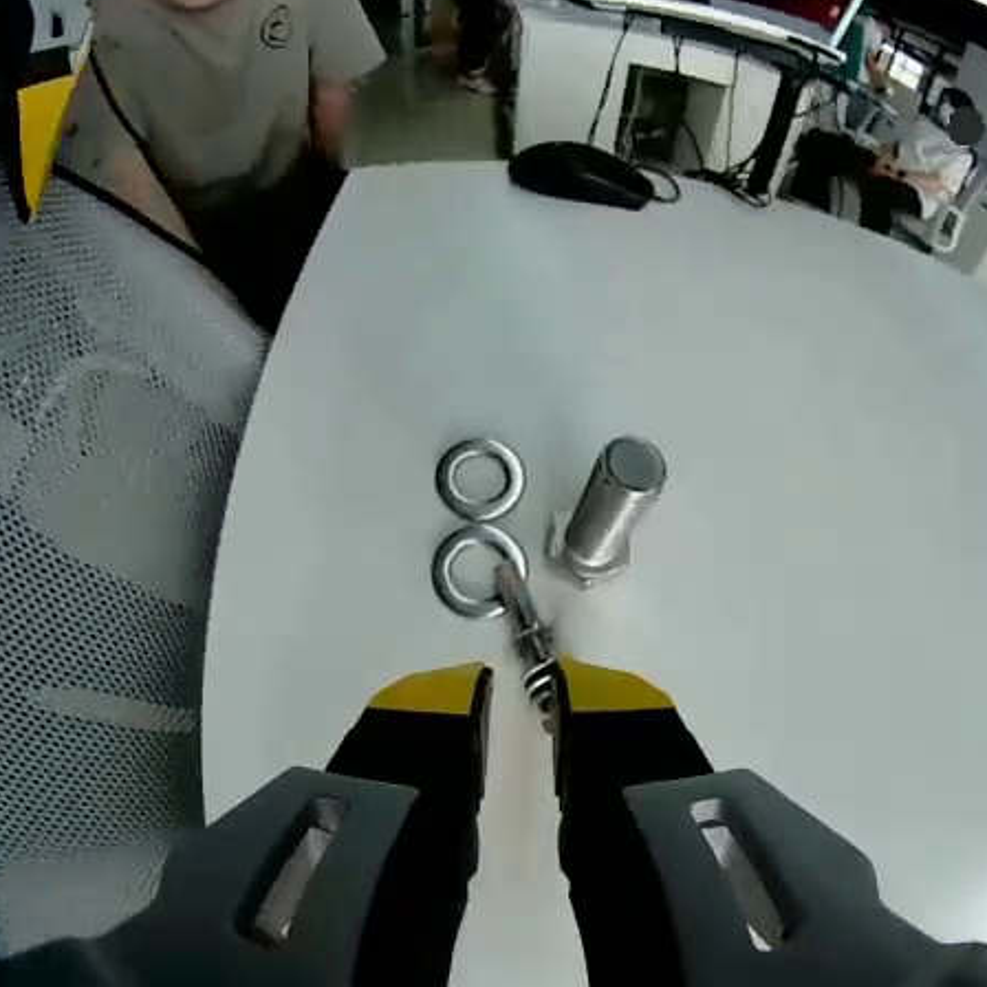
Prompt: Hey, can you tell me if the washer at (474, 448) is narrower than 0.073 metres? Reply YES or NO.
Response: YES

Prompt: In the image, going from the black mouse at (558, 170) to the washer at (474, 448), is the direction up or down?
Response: down

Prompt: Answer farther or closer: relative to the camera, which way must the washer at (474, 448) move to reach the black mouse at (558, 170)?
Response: farther

